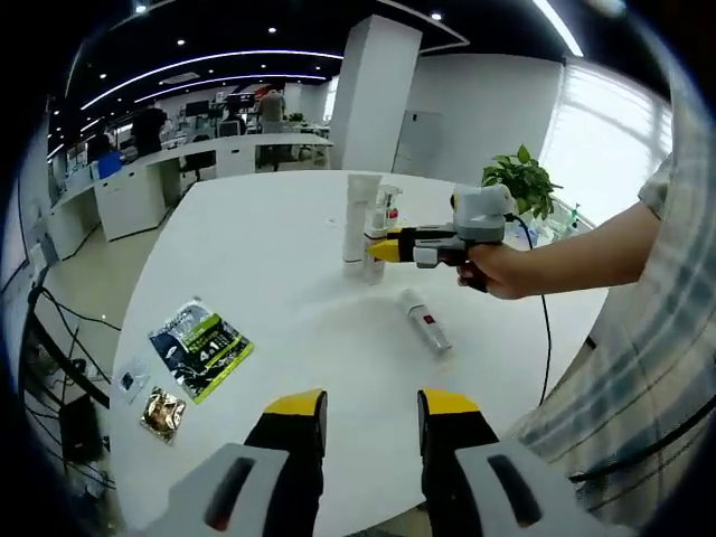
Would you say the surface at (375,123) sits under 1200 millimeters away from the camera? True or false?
false

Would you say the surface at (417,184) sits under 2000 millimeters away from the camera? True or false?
true

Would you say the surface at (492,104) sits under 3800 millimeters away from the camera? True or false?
true

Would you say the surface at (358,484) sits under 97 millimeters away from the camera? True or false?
false

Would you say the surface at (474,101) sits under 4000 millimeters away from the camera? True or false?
true

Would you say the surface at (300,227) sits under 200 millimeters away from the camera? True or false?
false

